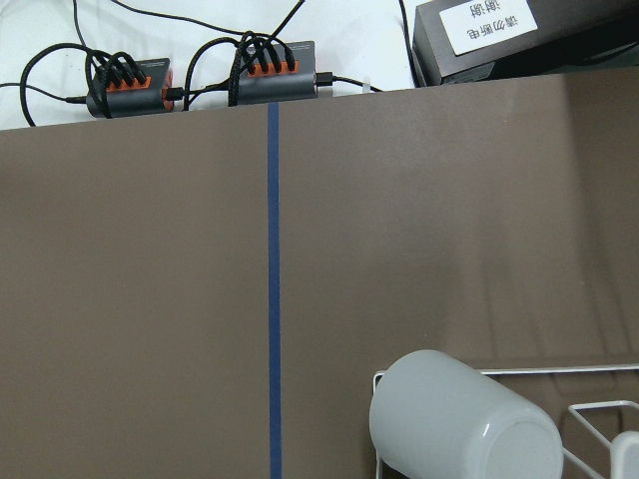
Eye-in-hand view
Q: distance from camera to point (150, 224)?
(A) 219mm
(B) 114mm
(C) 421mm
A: (C) 421mm
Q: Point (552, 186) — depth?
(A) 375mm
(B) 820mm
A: (A) 375mm
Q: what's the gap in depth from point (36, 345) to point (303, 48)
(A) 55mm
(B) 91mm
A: (B) 91mm
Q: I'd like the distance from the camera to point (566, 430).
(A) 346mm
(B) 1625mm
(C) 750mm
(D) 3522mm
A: (A) 346mm
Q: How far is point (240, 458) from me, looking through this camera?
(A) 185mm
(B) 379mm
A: (B) 379mm
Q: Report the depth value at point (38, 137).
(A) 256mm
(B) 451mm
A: (B) 451mm
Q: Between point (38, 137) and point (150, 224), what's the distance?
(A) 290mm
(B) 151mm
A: (B) 151mm
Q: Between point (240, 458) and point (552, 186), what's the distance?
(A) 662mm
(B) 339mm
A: (B) 339mm
